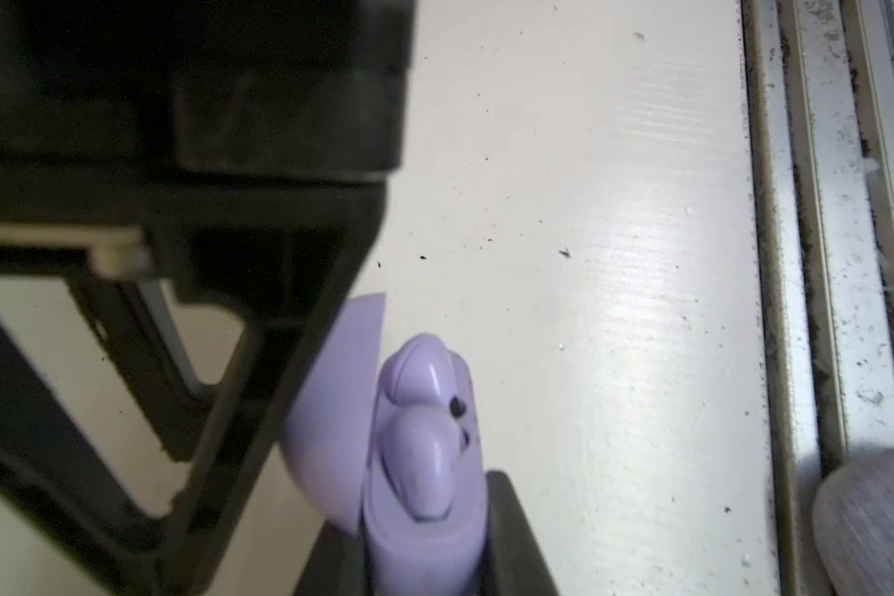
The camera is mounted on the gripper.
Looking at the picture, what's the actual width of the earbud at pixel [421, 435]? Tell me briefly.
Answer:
About 1.2 cm across.
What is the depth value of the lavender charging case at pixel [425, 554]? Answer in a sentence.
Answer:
The depth is 6.9 cm.
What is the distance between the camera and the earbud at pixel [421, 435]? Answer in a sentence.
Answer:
The depth is 7.5 cm.
